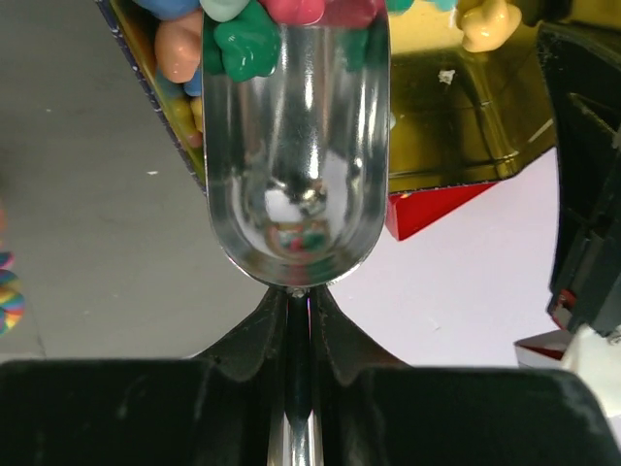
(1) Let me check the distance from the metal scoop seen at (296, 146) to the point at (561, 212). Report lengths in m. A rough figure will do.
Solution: 0.12m
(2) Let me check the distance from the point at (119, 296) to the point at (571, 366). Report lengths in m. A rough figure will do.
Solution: 0.34m
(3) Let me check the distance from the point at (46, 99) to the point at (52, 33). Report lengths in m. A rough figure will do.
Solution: 0.03m
